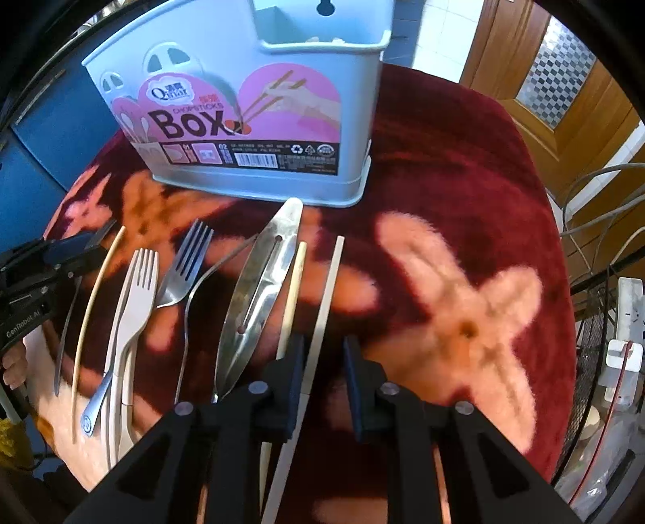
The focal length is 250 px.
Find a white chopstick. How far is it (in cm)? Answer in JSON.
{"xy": [329, 282], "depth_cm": 13.3}
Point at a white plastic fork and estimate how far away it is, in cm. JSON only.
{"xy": [141, 282], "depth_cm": 12.2}
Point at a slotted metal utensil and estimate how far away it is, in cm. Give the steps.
Location: (262, 282)
Edge pixels: (233, 291), (272, 307)
Span in the image = √((272 - 233)² + (307 - 291)²) = 42 px
Actual span ≈ 2.2 cm
Depth = focal length · actual span / span in the image = 250 · 2.2 / 42 = 13.1 cm
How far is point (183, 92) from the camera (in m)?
0.082
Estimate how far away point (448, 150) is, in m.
0.181
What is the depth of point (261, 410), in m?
0.071
